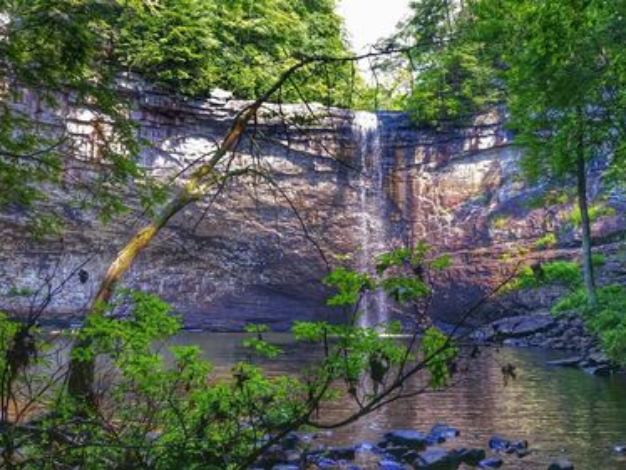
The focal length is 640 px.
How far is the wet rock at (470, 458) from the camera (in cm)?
731.8
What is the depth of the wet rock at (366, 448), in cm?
790.8
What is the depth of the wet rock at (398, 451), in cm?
771.5
